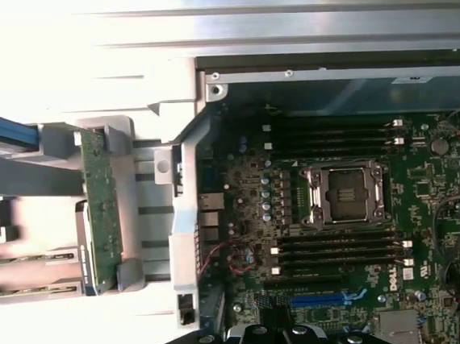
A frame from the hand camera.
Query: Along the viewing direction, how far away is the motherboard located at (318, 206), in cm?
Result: 35.9 cm
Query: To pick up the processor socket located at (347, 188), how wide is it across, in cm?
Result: 8.4 cm
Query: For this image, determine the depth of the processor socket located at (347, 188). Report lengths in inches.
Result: 14.3 in
